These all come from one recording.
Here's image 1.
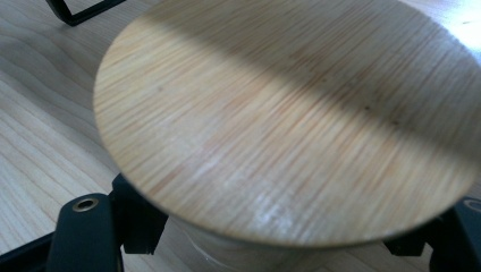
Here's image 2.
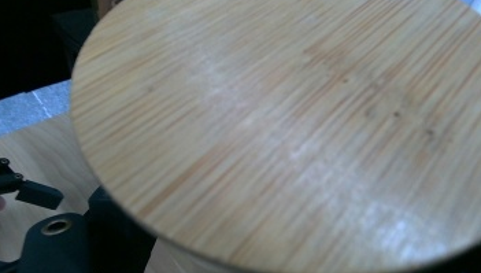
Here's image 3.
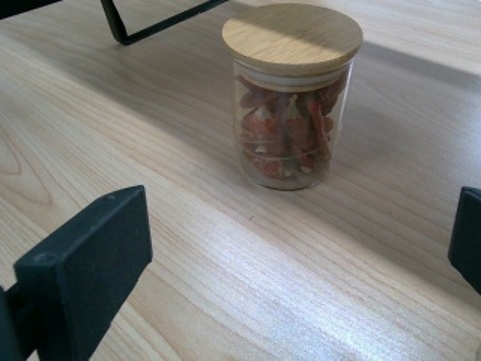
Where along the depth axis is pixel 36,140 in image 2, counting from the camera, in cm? 43.2 centimeters.
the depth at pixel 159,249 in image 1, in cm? 11.0 centimeters.
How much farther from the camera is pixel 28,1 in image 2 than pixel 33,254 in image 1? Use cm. 84.1 centimeters.
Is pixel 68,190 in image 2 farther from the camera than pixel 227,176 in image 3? Yep.
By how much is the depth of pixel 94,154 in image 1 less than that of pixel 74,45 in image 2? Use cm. 10.7 centimeters.
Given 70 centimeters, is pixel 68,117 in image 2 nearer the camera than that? Yep.
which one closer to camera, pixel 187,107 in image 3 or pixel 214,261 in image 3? Pixel 214,261 in image 3.
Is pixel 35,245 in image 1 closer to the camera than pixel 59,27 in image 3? Yep.
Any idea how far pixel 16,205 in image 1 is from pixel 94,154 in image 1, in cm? 4.2 centimeters.
